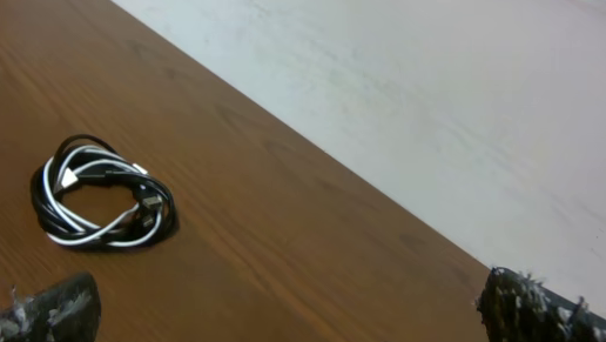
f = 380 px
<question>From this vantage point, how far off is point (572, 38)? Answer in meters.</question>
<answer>0.489</answer>
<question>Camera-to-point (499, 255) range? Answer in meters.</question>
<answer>0.585</answer>
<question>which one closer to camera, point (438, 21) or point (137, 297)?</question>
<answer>point (137, 297)</answer>
